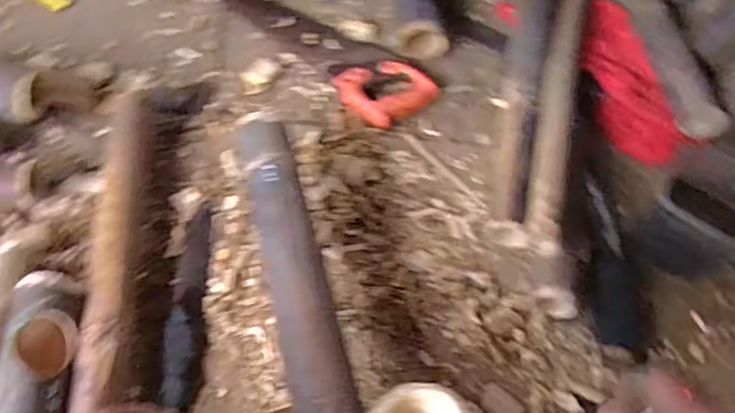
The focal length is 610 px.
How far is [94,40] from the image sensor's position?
90.4cm

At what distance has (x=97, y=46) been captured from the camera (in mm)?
899

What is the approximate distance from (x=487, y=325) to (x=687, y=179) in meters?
0.327

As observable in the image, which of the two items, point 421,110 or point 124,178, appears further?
point 421,110

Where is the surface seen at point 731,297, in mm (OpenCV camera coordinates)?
(439, 110, 788)

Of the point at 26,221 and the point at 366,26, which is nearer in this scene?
the point at 26,221

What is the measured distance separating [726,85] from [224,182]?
2.483 feet

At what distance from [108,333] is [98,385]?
5.4 cm

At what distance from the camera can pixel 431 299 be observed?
741 mm

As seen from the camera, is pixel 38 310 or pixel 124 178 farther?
pixel 124 178

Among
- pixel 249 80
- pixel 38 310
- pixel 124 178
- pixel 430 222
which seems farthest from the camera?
pixel 249 80

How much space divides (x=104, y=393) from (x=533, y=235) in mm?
480

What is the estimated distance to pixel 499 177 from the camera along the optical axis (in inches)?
31.76

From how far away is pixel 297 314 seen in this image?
1.998 feet

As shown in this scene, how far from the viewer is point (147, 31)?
922 millimetres

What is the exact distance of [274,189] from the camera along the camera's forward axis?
65.4 centimetres

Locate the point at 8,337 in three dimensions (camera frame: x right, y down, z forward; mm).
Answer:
(-358, 131, 582)

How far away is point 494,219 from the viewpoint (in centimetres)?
78.9

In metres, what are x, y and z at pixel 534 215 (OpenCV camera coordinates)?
(0.186, 0.009, 0.706)

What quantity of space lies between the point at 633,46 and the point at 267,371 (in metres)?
0.737

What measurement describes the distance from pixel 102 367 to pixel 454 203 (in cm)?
47.2

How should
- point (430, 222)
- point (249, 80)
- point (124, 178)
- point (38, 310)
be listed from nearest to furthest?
point (38, 310), point (124, 178), point (430, 222), point (249, 80)

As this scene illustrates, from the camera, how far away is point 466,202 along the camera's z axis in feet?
2.699
